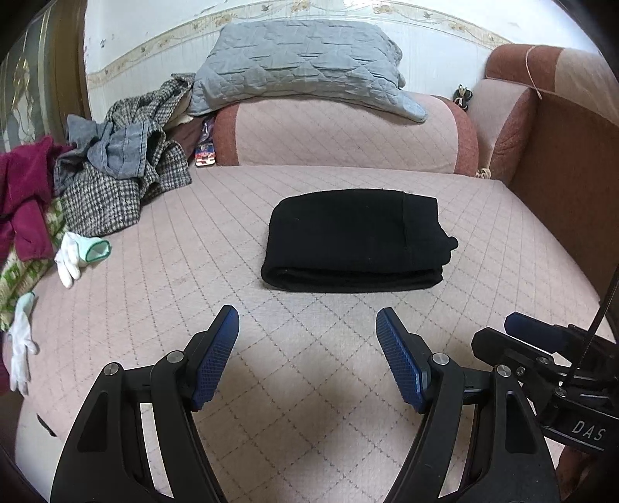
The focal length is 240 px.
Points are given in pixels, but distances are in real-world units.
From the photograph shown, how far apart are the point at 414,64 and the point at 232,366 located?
100.3cm

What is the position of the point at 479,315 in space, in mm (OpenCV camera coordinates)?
(198, 72, 211)

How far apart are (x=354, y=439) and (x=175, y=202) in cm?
50.4

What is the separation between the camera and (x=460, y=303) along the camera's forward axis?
9.04 inches

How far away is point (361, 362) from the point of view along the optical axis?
0.619 ft

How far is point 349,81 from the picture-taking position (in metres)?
0.473

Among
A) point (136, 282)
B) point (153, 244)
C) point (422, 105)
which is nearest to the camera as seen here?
point (136, 282)

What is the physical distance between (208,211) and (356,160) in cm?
39.8

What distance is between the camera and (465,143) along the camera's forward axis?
51.9 cm

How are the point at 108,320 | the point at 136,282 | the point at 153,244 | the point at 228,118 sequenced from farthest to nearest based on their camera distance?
the point at 228,118 > the point at 153,244 > the point at 136,282 > the point at 108,320

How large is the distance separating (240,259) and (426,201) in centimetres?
25.6

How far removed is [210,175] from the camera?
54.9 cm

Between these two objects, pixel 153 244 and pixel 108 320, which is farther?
pixel 153 244

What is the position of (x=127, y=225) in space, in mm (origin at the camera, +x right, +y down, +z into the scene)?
(-349, -51, 365)

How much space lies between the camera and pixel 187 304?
23.9 centimetres

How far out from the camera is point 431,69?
23.42 inches

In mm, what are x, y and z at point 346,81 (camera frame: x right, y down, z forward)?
(101, -424, 475)

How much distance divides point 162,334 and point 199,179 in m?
0.441

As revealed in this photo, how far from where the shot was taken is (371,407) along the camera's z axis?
0.506 feet

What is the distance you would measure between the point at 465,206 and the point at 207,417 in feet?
1.733

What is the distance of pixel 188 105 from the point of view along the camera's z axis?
1.780ft

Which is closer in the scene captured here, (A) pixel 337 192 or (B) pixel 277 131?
(A) pixel 337 192

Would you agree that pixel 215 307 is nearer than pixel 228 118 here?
Yes
